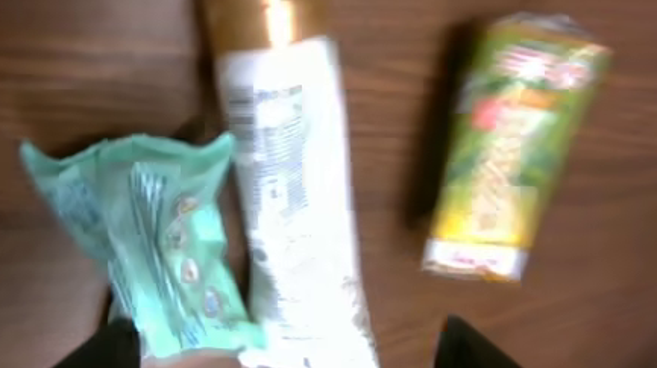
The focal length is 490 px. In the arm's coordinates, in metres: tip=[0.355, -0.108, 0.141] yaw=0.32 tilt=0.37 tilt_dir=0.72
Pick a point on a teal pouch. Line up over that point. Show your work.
Teal pouch: at (154, 243)
Going straight down, the gripper lands at: (171, 148)
Error right in the picture ≈ -0.015 m
Error up in the picture ≈ -0.019 m
Picture right, in the arm's axes = (cos(yaw), sin(yaw)) = (cos(0.32), sin(0.32)) = (0.949, 0.315)
Picture up, in the arm's axes = (-sin(yaw), cos(yaw)) = (-0.315, 0.949)
Move = error right × picture right + error up × picture up = -0.015 × (0.949, 0.315) + (-0.019) × (-0.315, 0.949) = (-0.008, -0.023) m
Target = tip + move = (0.355, -0.108) + (-0.008, -0.023) = (0.347, -0.131) m
Distance to move = √((-0.008)² + (-0.023)²) = 0.024 m
Lined up before the move (within 0.02 m)? 0.024 ≥ 0.02, so no
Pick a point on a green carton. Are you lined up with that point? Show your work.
Green carton: at (507, 144)
Going straight down, the gripper lands at: (171, 148)
Error right in the picture ≈ 0.157 m
Error up in the picture ≈ 0.000 m
Picture right, in the arm's axes = (cos(yaw), sin(yaw)) = (cos(0.32), sin(0.32)) = (0.949, 0.315)
Picture up, in the arm's axes = (-sin(yaw), cos(yaw)) = (-0.315, 0.949)
Move = error right × picture right + error up × picture up = 0.157 × (0.949, 0.315) + 0.000 × (-0.315, 0.949) = (0.149, 0.049) m
Target = tip + move = (0.355, -0.108) + (0.149, 0.049) = (0.504, -0.059) m
Distance to move = √(0.149² + 0.049²) = 0.157 m
Lined up (within 0.02 m)? 0.157 ≥ 0.02, so no
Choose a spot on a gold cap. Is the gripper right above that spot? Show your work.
Gold cap: at (269, 12)
Going straight down, the gripper lands at: (171, 148)
Error right in the picture ≈ 0.032 m
Error up in the picture ≈ 0.060 m
Picture right, in the arm's axes = (cos(yaw), sin(yaw)) = (cos(0.32), sin(0.32)) = (0.949, 0.315)
Picture up, in the arm's axes = (-sin(yaw), cos(yaw)) = (-0.315, 0.949)
Move = error right × picture right + error up × picture up = 0.032 × (0.949, 0.315) + 0.060 × (-0.315, 0.949) = (0.011, 0.067) m
Target = tip + move = (0.355, -0.108) + (0.011, 0.067) = (0.366, -0.041) m
Distance to move = √(0.011² + 0.067²) = 0.068 m
Lined up (within 0.02 m)? 0.068 ≥ 0.02, so no
